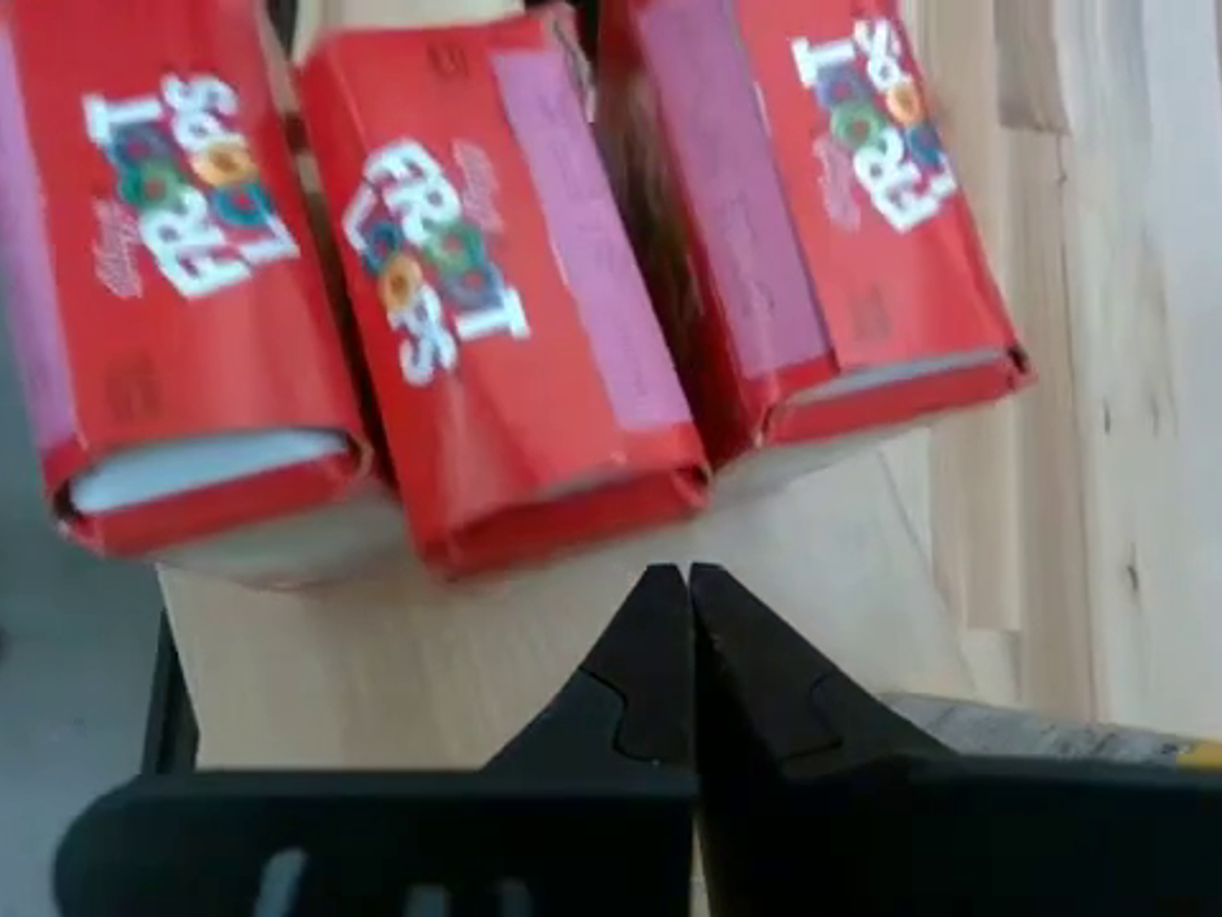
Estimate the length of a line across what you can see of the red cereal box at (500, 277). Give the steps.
Actual size ≈ 3.4 cm
Opposite edges: (356, 318), (626, 242)
Apparent size = √((626 − 356)² + (318 − 242)²) = 280 px
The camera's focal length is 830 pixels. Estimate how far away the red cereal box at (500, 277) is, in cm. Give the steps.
Depth = focal length × actual size / apparent size = 830 × 3.4 / 280 = 10.1 cm
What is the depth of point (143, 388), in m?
0.087
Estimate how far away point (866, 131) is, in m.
0.104
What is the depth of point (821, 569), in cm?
22.3
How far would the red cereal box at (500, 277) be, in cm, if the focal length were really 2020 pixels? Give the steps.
Depth = focal length × actual size / apparent size = 2020 × 3.4 / 280 = 24.5 cm
